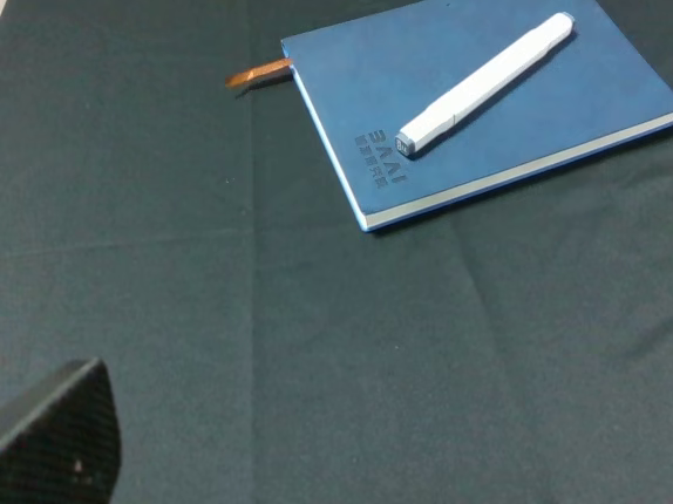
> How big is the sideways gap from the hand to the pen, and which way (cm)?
Maybe 6.1 cm right.
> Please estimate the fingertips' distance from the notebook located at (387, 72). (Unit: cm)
Looks like 34.5 cm.
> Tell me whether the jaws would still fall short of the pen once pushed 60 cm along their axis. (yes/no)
No
